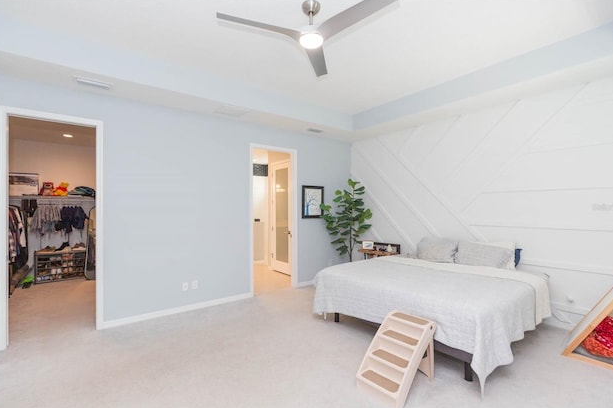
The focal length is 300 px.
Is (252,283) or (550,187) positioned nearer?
(550,187)

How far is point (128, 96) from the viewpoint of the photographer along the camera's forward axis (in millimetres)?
3464

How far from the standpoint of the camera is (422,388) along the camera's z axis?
7.37ft

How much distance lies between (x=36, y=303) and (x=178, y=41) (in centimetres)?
404

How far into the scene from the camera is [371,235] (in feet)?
17.9

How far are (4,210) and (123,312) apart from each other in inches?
60.0

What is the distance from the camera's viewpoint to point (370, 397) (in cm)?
213

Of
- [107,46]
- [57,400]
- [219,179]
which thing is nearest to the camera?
[57,400]

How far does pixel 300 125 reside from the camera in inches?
184

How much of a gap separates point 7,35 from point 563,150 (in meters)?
5.37

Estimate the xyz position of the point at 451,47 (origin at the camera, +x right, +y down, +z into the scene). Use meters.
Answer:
(1.42, -1.53, 2.99)

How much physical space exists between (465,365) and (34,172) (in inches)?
292

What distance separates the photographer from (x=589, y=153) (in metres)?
3.16

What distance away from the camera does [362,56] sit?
3167mm

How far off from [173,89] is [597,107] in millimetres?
4436

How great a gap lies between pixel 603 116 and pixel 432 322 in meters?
2.81

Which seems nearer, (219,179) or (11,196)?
(219,179)

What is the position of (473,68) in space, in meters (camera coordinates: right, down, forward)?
(1.87, -1.52, 3.42)

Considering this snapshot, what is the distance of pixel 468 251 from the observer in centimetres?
372

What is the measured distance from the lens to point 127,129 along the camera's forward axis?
354 centimetres

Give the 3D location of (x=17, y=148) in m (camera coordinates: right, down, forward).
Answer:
(-5.30, -1.02, 5.63)

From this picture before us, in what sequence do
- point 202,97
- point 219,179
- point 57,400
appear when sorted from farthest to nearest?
point 219,179 > point 202,97 > point 57,400
